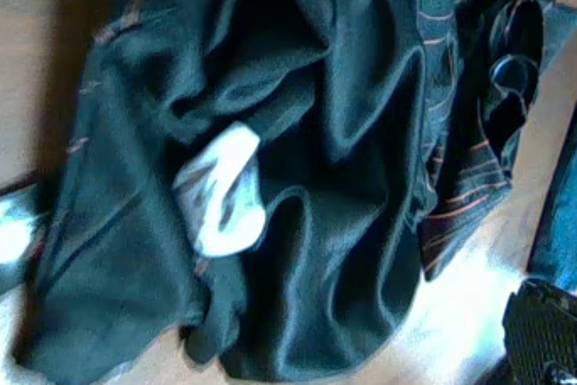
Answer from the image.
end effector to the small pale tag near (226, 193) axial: 2.4 in
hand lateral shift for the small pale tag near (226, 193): 0.2 in left
